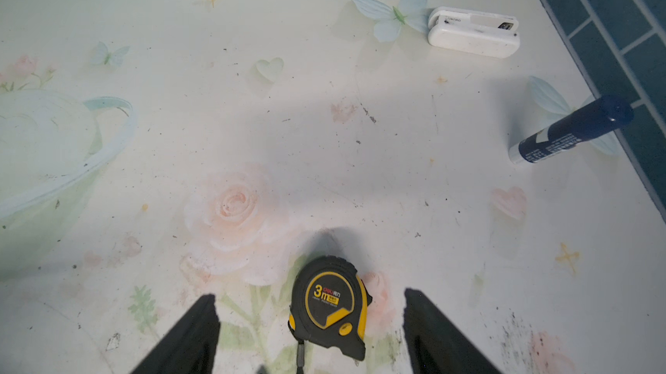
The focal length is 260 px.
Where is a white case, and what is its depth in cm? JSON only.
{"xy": [474, 32], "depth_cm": 31.6}
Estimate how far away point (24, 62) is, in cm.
31.4
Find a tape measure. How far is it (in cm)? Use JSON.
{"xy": [330, 299], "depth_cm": 20.6}
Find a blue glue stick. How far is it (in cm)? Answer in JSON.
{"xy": [606, 114], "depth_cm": 20.5}
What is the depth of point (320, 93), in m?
0.313
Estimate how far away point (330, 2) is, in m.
0.364
